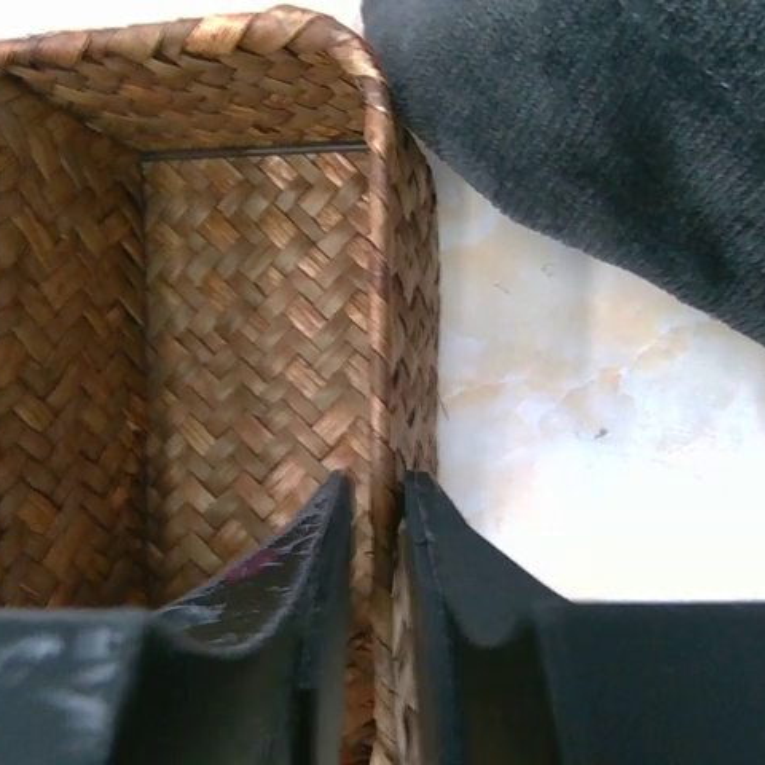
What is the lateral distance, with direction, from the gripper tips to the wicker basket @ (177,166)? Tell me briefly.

It's 6.6 cm to the left.

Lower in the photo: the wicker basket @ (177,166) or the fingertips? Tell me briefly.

The fingertips are lower in the photo.

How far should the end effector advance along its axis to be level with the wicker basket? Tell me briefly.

About 11.2 cm along the axis.

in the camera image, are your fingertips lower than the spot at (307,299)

Yes.

